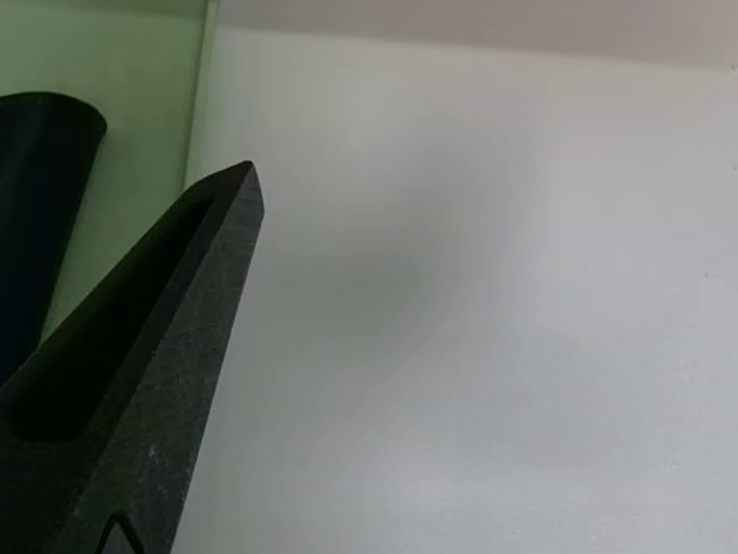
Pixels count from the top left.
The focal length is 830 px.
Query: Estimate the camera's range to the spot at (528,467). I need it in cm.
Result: 27.5
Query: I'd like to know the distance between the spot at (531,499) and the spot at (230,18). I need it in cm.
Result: 20.0
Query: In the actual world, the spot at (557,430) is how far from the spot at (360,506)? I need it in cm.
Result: 6.9
